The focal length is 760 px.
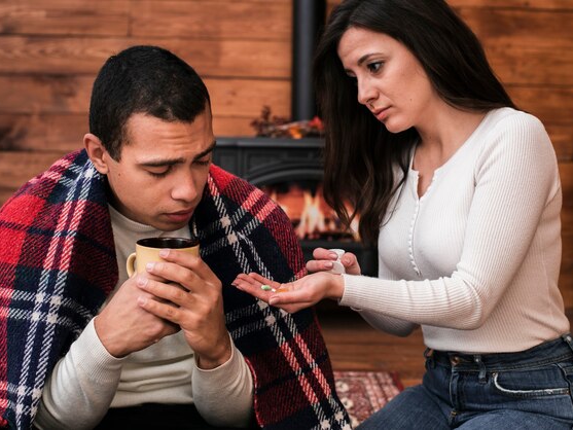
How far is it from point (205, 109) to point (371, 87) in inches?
15.2

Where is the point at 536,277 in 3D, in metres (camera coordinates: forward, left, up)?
(1.35, -0.45, -0.11)

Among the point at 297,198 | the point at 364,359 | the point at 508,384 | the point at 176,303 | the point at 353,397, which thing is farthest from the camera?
the point at 297,198

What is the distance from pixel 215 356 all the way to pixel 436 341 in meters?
0.46

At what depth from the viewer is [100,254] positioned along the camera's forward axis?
1249mm

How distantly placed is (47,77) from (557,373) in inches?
112

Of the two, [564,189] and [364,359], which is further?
[564,189]

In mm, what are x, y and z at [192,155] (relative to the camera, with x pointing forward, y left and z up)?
(1169, 143, 91)

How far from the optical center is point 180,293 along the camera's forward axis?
1.07m

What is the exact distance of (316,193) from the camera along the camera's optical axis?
3.34 m

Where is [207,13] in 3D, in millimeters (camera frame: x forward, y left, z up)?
(3505, 364, 925)

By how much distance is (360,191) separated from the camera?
1628mm

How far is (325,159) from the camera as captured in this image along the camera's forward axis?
1.65 meters

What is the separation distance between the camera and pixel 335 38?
1497mm

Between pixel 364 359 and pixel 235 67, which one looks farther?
pixel 235 67

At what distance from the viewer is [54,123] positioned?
353cm

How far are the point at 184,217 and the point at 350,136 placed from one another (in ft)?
1.71

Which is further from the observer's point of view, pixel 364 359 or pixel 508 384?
pixel 364 359

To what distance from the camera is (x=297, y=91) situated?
3.40 m

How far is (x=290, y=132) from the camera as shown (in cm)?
323

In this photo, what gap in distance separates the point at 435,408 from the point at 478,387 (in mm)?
145

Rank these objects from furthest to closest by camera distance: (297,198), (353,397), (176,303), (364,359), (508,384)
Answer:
(297,198) → (364,359) → (353,397) → (508,384) → (176,303)

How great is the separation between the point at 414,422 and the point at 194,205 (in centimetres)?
60
